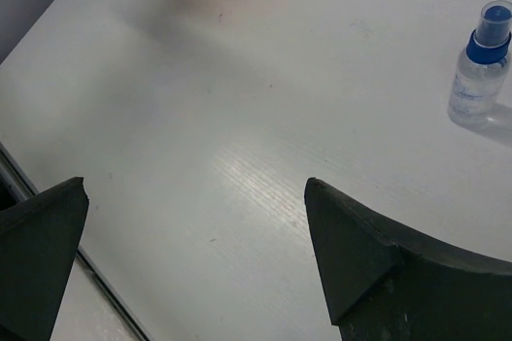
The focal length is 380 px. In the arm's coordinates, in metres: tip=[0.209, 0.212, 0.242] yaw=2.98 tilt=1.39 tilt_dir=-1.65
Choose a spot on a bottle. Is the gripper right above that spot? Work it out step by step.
Bottle: at (483, 67)
Spot straight below the gripper: (316, 273)
Error right in the picture ≈ 0.145 m
Error up in the picture ≈ 0.110 m
Picture right, in the arm's axes = (cos(yaw), sin(yaw)) = (cos(2.98), sin(2.98)) = (-0.987, 0.161)
Picture up, in the arm's axes = (-sin(yaw), cos(yaw)) = (-0.161, -0.987)
Move = error right × picture right + error up × picture up = 0.145 × (-0.987, 0.161) + 0.110 × (-0.161, -0.987) = (-0.161, -0.085) m
New position = tip + move = (0.209, 0.212) + (-0.161, -0.085) = (0.048, 0.127) m
Distance to move = √((-0.161)² + (-0.085)²) = 0.182 m
Lined up (within 0.02 m)? 0.182 ≥ 0.02, so no
